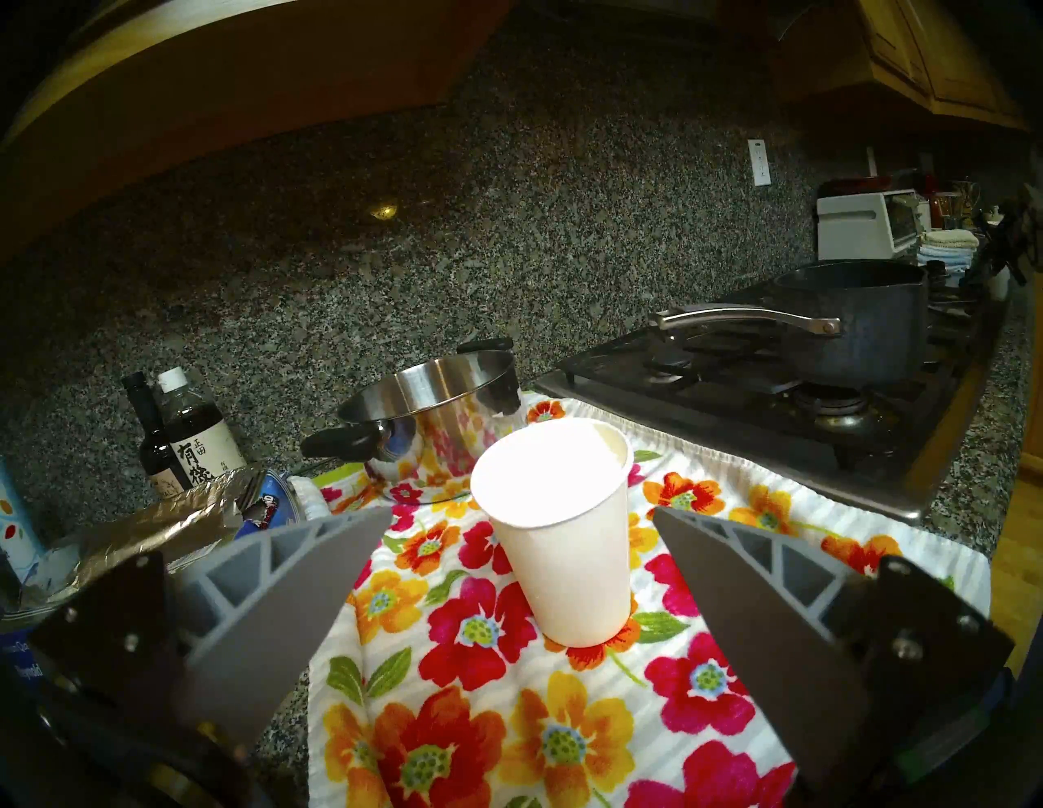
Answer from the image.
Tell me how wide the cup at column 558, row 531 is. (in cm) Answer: 6.6 cm
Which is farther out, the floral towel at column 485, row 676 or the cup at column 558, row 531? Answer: the floral towel
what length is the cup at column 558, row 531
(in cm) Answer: 12.4 cm
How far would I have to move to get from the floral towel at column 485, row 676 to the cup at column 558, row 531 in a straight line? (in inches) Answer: 4.4 in
